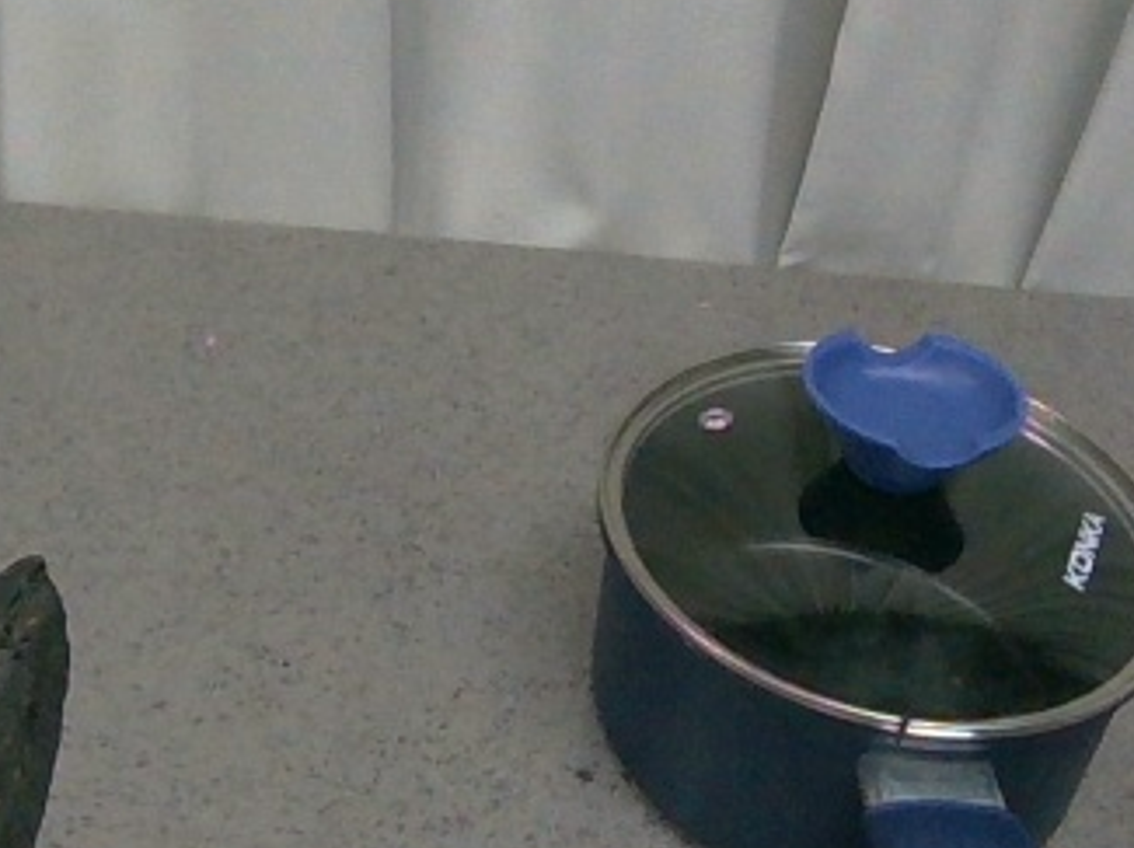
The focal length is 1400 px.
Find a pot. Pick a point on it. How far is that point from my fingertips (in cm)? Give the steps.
Where the fingertips would meet: at (649, 610), depth ≈ 10.2 cm
Pot: at (863, 738), depth ≈ 35.4 cm
Forward = object depth − fingertip depth = 35.4 − 10.2 = 25.2 cm
Right of the fingertips ≈ 8.0 cm
Down from the fingertips ≈ 7.9 cm
Straight-line distance = √(forward² + right² + down²) = √(25.2² + 8.0² + 7.9²) = 27.6 cm
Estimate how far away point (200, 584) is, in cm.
50.3
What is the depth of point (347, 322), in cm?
65.4
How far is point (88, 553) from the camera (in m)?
0.514
